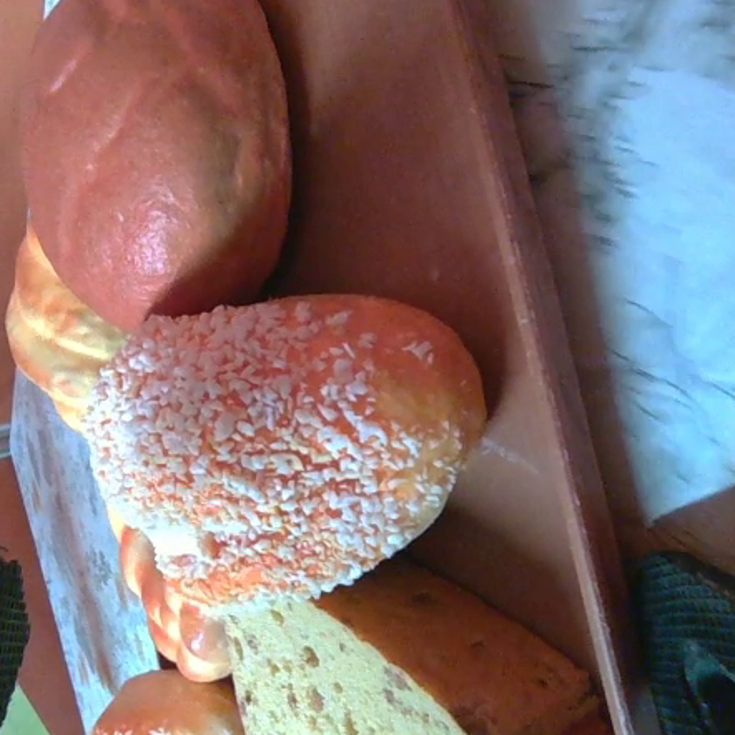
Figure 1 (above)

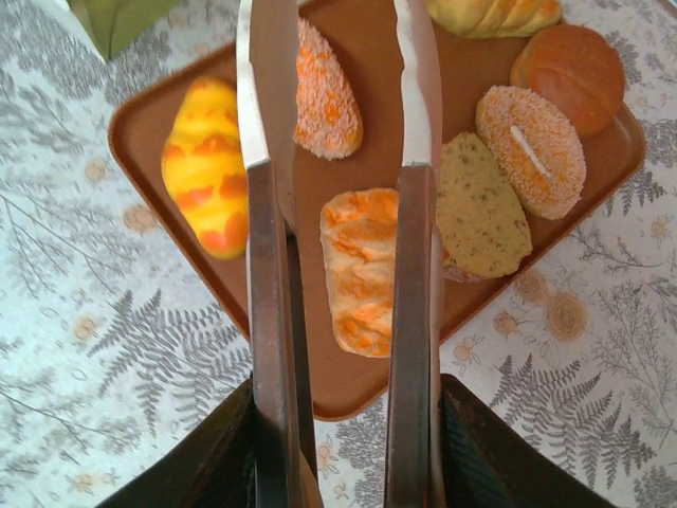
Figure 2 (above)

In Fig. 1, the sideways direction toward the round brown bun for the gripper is left.
